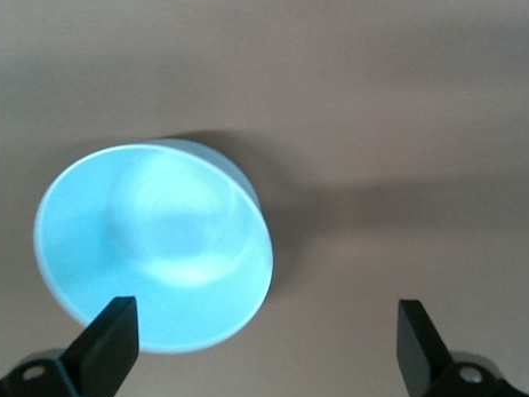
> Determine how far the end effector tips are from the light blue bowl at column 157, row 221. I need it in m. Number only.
0.123
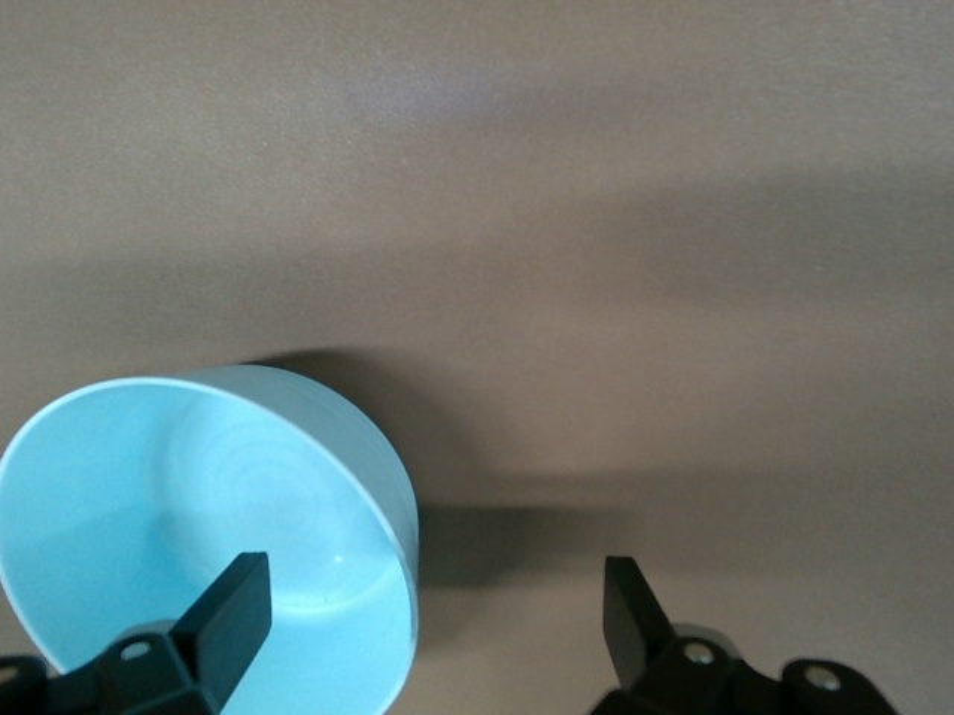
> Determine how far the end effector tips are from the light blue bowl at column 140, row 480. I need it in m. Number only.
0.104
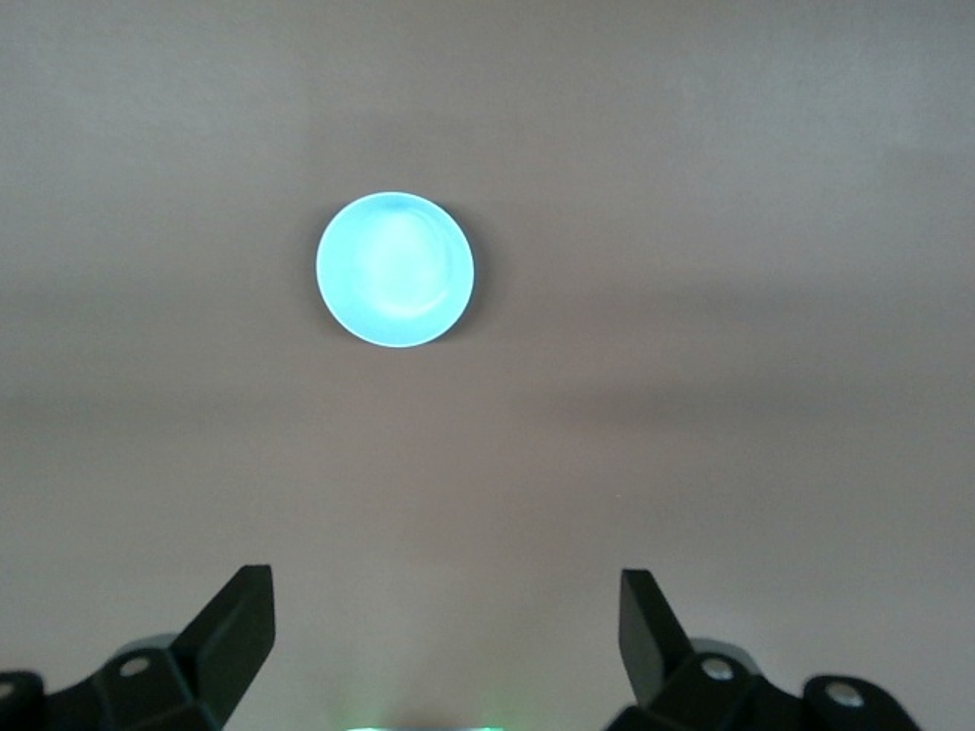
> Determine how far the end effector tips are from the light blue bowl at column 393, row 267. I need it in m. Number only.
0.366
